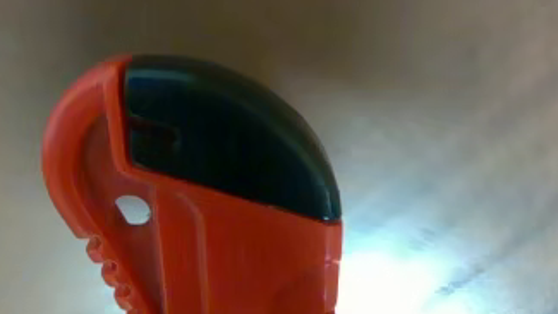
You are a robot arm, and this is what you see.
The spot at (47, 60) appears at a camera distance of 10.6cm.
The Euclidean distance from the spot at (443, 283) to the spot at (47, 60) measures 9.4cm.
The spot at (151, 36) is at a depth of 10.5cm.
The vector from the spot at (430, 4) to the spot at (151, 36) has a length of 5.1cm.
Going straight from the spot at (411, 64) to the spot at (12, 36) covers 7.6cm.
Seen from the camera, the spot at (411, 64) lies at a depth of 10.8cm.
